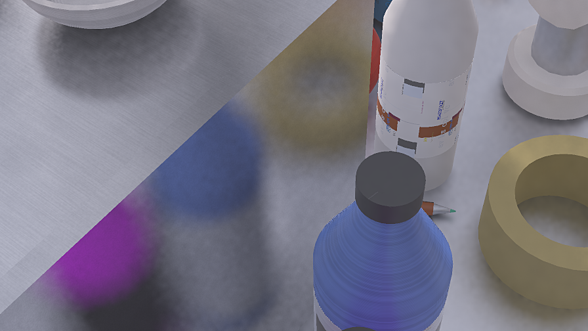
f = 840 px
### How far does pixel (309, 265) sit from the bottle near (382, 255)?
0.140 m

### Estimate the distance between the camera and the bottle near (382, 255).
0.378 m

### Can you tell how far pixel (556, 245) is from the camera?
0.533 m

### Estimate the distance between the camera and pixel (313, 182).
0.455 m

